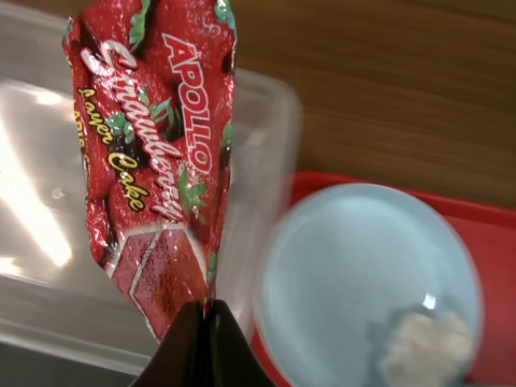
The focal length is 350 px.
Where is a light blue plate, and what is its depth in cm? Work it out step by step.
Position in the image: (371, 263)
Edges: (263, 285), (477, 285)
Size in the image = 477 − 263 = 214 px
True size ≈ 17.6 cm
Depth = focal length × true size / size in the image = 350 × 17.6 / 214 = 28.8 cm
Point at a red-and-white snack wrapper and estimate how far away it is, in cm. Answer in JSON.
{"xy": [148, 48], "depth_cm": 8.7}
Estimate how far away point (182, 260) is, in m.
0.098
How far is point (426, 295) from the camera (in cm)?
30.0
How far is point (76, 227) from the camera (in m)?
0.295
